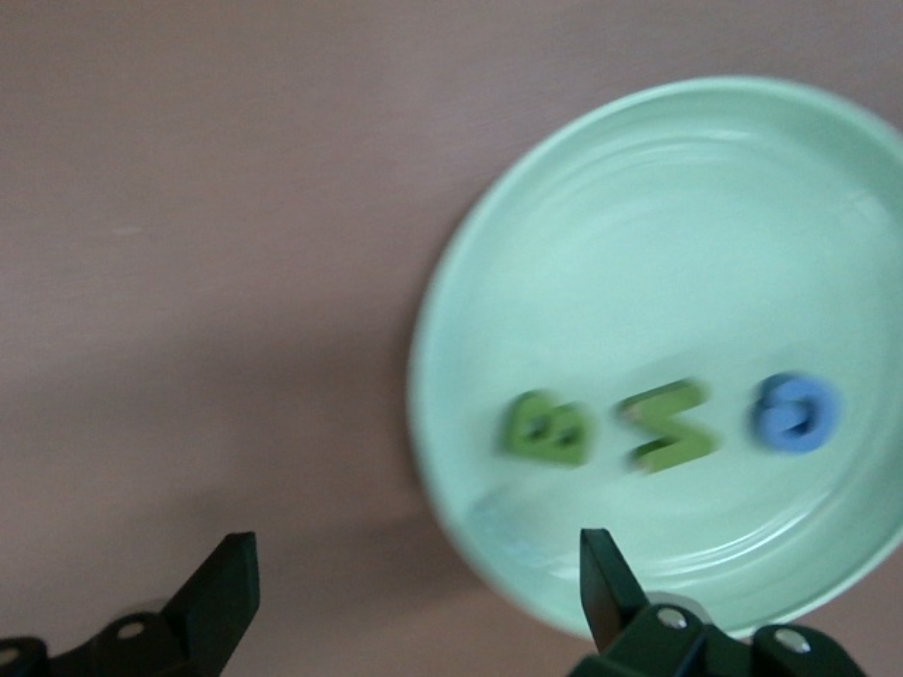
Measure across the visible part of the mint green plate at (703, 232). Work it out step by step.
Actual span ≈ 18.1 cm
Edge pixels: (656, 89), (656, 590)
Span in pixels = 590 - 89 = 501 px
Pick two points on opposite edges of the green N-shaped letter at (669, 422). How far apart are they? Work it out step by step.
Actual span ≈ 3.0 cm
Edge pixels: (658, 388), (682, 461)
Span in pixels = sqrt((682 - 658)^2 + (461 - 388)^2) = 77 px
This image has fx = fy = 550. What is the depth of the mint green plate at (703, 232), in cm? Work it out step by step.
Distance from the camera = focal length * actual span / span in pixels = 550 * 18.1 / 501 = 19.9 cm
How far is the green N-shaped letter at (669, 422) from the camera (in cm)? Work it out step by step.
Distance from the camera = focal length * actual span / span in pixels = 550 * 3.0 / 77 = 21.4 cm
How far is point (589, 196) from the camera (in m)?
0.189
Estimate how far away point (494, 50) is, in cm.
18.4
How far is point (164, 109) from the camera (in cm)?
17.9
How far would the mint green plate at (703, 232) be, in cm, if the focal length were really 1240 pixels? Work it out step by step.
Distance from the camera = focal length * actual span / span in pixels = 1240 * 18.1 / 501 = 44.8 cm
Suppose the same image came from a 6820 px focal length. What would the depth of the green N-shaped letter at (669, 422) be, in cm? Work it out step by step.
Distance from the camera = focal length * actual span / span in pixels = 6820 * 3.0 / 77 = 265.7 cm
